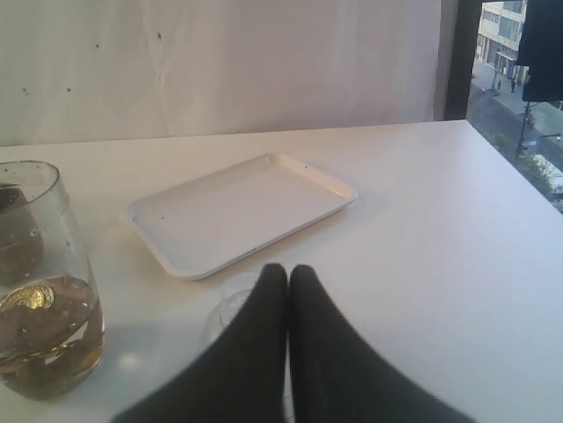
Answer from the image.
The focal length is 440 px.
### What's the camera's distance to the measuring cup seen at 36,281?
The measuring cup seen at 36,281 sits about 274 mm away.

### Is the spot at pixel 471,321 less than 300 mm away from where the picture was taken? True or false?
false

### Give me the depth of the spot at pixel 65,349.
Depth: 306 mm.

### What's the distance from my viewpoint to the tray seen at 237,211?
Roughly 522 mm from the viewpoint.

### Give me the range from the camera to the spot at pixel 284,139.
The spot at pixel 284,139 sits about 707 mm away.

